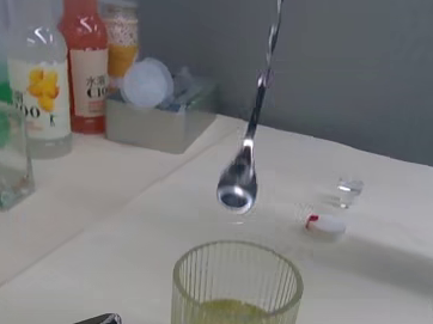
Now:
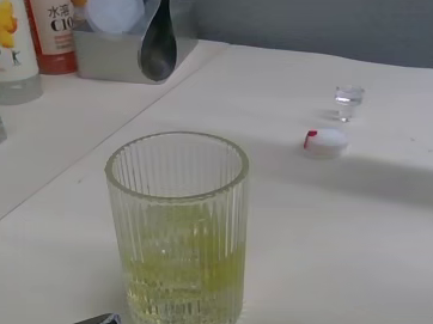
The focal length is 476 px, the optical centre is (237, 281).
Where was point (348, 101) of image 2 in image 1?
[349, 190]
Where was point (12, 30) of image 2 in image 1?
[53, 96]
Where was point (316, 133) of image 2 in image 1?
[317, 218]
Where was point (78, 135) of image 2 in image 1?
[101, 195]
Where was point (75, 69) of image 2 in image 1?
[103, 132]
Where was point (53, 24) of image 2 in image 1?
[89, 91]
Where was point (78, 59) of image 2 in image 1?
[107, 123]
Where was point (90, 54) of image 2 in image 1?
[118, 121]
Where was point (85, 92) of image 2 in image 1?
[110, 154]
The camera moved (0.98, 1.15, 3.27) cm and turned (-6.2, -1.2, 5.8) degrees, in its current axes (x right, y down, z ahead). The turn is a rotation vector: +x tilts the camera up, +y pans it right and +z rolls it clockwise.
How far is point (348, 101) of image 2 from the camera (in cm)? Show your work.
In image 1: (349, 190)
Lens distortion: small
With the camera's turn undone = (349, 190) rotated by (6.2, 1.2, -5.8) degrees = (350, 123)
Disparity in y = 123 - 101 = 22 px
Pixels from centre = 123 - 281 = -158 px
Depth = (focal length * move down - pixels from centre * move ahead) / disparity = (476 * 1.15 - (-158) * 3.27) / 22 = (547.4 - (-516.66)) / 22 = 1064.06 / 22 = 48.4 cm
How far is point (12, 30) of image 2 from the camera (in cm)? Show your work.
In image 1: (53, 96)
Lens distortion: too large to triangulate
Depth: about 46.3 cm
